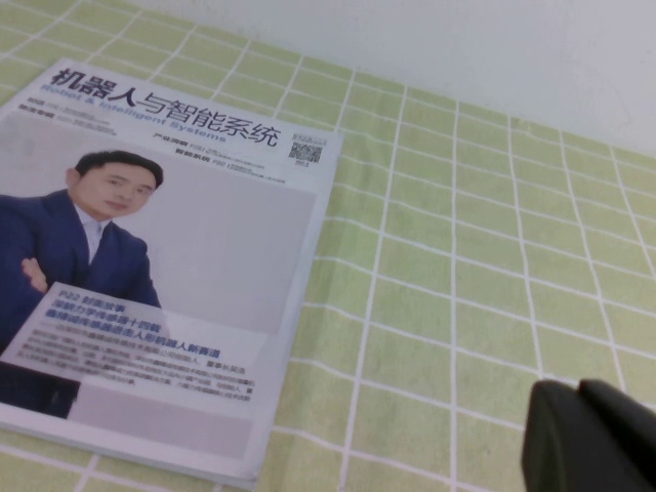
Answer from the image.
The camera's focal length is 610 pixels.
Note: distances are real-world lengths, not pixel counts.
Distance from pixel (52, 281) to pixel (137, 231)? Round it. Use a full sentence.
The distance separating pixel (137, 231) and pixel (52, 281) is roughly 6 centimeters.

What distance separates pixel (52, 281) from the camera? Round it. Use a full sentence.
In camera coordinates, pixel (52, 281) has a depth of 30 centimeters.

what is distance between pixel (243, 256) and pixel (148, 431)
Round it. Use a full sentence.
Pixel (243, 256) and pixel (148, 431) are 12 centimeters apart.

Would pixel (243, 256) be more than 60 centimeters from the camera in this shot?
nope

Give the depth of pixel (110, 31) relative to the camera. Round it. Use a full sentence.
The depth at pixel (110, 31) is 51 centimeters.

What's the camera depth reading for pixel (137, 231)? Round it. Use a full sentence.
Pixel (137, 231) has a depth from the camera of 34 centimeters.

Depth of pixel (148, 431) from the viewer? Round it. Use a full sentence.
Pixel (148, 431) lies at roughly 25 centimeters from the camera.

